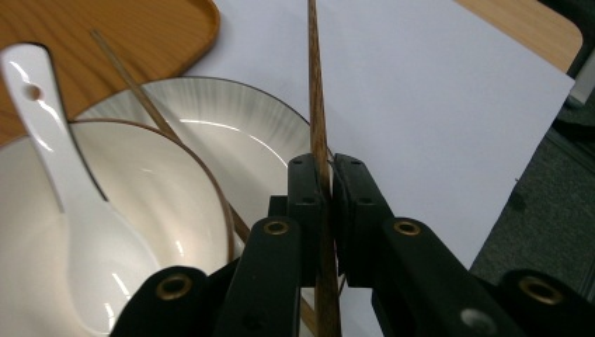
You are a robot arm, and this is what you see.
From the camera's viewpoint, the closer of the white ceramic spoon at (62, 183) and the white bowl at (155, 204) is the white ceramic spoon.
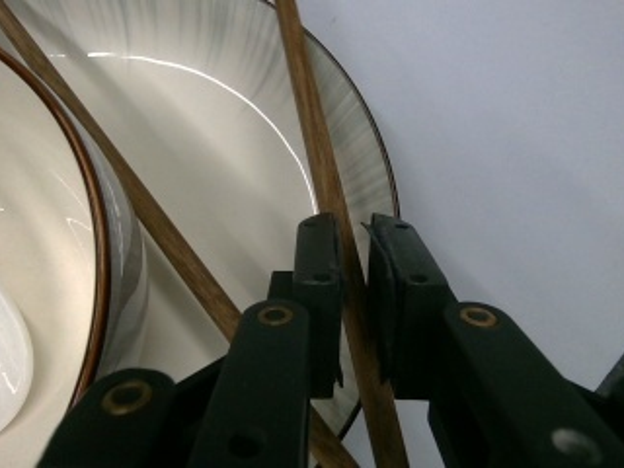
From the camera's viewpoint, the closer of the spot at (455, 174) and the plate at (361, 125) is the plate at (361, 125).
